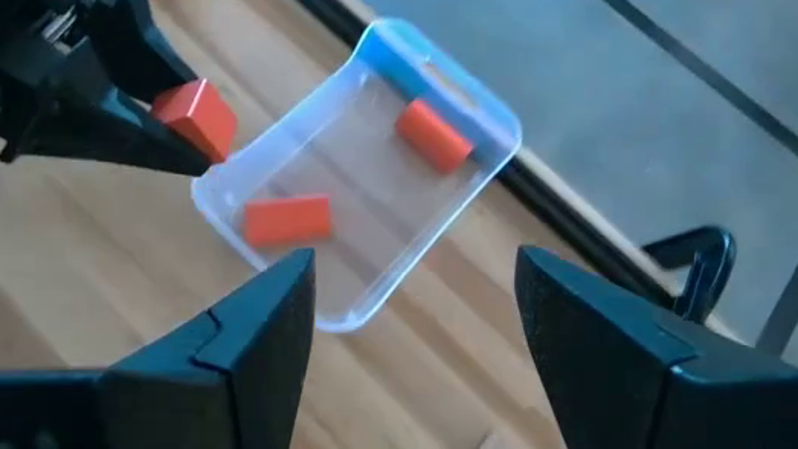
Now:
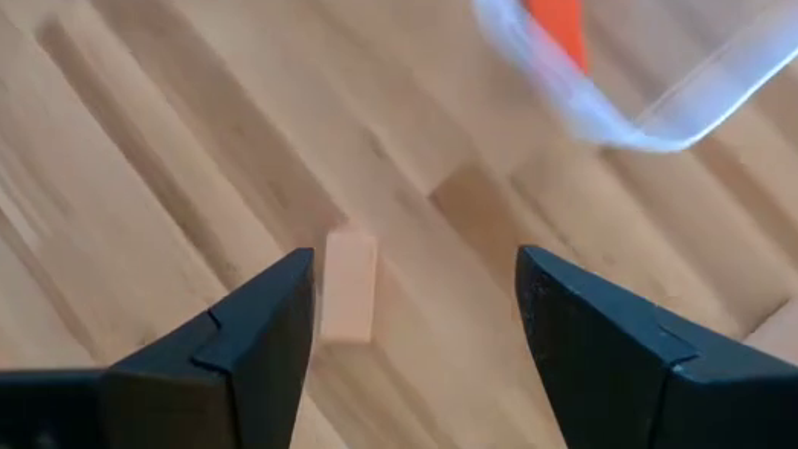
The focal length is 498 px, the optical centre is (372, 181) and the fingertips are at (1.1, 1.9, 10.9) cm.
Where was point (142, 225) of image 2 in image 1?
out of view
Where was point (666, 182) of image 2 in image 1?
[384, 341]
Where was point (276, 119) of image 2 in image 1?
[42, 328]
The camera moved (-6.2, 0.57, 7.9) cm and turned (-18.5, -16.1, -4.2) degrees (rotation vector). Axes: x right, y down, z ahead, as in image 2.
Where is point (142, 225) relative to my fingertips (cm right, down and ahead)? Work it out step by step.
Same point in image 1: out of view, so can't triangulate
Depth by eye ≈ 31.7 cm
Right of the camera = (x - centre x) · depth / focal length = (142 - 372) · 31.7 / 498 = -14.6 cm
Down from the camera = (y - centre y) · depth / focal length = (225 - 181) · 31.7 / 498 = 2.8 cm
From the fingertips = (right, down, depth) - fingertips = (-14.6, 2.8, 31.7) - (1.1, 1.9, 10.9) = (-15.7, 0.9, 20.8) cm
Between the fingers? no
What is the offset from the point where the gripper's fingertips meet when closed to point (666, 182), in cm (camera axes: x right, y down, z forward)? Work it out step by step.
Same point in image 1: (384, 341)
Lens distortion: small
Without the rotation = (384, 341) rotated by (18.5, 16.1, 4.2) degrees = (520, 183)
Parallax in x = 520 - 666 = -146 px
Pixels from centre = 520 - 372 = 148 px
Depth = (focal length · move right - pixels from centre · move ahead) / parallax = (498 · (-6.2) - 148 · 7.9) / (-146) = (-3087.6 - 1169.2) / (-146) = -4256.8 / (-146) = 29.2 cm
Right of the camera ≈ 17.4 cm
Down from the camera ≈ 0.0 cm
From the fingertips = (right, down, depth) - fingertips = (17.4, 0.0, 29.2) - (1.1, 1.9, 10.9) = (16.3, -1.9, 18.3) cm
Between the fingers? no
